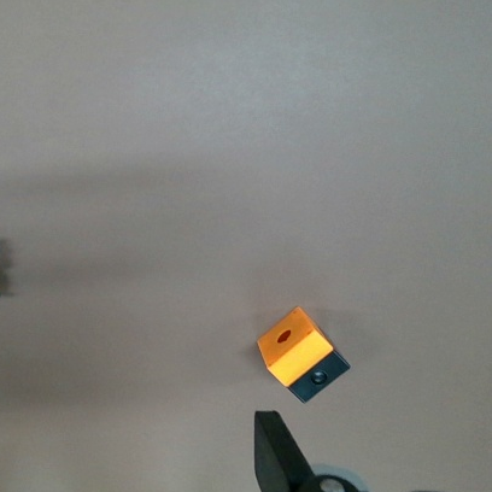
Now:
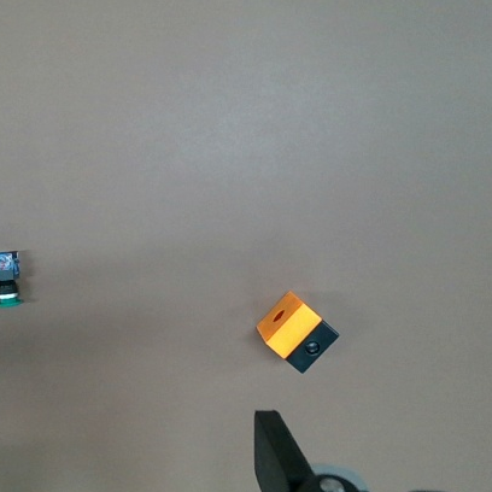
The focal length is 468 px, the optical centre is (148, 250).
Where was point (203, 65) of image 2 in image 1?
[226, 37]
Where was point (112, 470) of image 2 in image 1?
[89, 474]
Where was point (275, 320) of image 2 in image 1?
[279, 341]
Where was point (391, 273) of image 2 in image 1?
[413, 295]
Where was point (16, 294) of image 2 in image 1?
out of view
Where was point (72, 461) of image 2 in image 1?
[47, 462]
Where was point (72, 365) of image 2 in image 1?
[51, 367]
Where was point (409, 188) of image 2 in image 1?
[448, 204]
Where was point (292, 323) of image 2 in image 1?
[299, 350]
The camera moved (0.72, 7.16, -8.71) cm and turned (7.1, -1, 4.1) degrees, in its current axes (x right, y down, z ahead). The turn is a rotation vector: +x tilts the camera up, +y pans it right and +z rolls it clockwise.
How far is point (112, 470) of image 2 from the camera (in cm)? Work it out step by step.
Same point in image 1: (89, 474)
Lens distortion: small
Without the rotation = (89, 474) rotated by (-7.1, 1, -4.1) degrees = (113, 553)
Shift in y = 553 - 470 = 83 px
Pixels from centre = 553 - 250 = 303 px
Depth = (focal length × move down - pixels from centre × move ahead) / shift = (468 × 7.16 - 303 × (-8.71)) / 83 = (3350.88 - (-2639.13)) / 83 = 5990.01 / 83 = 72.2 cm
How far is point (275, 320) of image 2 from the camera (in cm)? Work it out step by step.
Same point in image 1: (279, 341)
Lens distortion: small
Without the rotation = (279, 341) rotated by (-7.1, 1, -4.1) degrees = (301, 393)
Shift in y = 393 - 320 = 73 px
Pixels from centre = 393 - 250 = 143 px
Depth = (focal length × move down - pixels from centre × move ahead) / shift = (468 × 7.16 - 143 × (-8.71)) / 73 = (3350.88 - (-1245.53)) / 73 = 4596.41 / 73 = 63.0 cm
